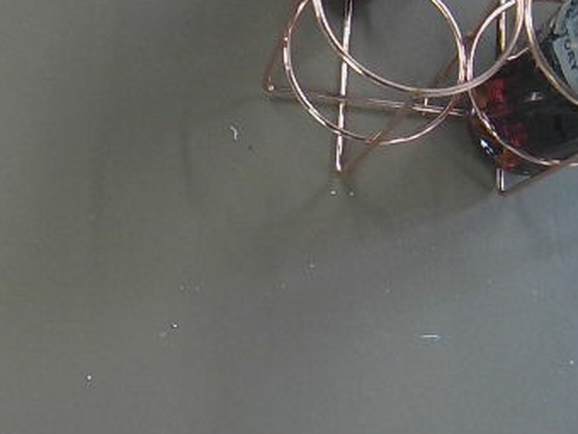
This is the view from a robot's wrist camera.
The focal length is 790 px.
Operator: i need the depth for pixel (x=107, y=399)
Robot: 37.4cm
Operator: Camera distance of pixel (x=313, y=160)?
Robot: 42.5cm
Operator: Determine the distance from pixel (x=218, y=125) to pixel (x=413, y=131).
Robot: 10.6cm
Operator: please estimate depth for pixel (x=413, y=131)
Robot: 44.0cm
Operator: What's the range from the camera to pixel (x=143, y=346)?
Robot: 38.4cm
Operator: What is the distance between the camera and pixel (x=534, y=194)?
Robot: 44.7cm
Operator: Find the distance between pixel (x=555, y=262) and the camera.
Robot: 43.9cm
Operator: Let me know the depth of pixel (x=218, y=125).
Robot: 41.9cm
